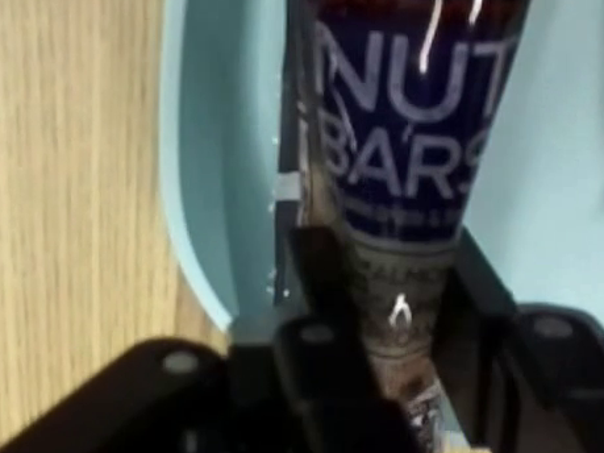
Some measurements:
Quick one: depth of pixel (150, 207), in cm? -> approx. 22.3 centimetres
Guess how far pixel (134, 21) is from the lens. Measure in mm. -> approx. 200 millimetres
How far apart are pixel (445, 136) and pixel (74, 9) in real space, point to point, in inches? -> approx. 3.9 inches
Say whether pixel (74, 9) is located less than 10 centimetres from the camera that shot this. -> nope
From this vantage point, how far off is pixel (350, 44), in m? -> approx. 0.126 metres
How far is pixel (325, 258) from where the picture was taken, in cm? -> approx. 15.5 centimetres
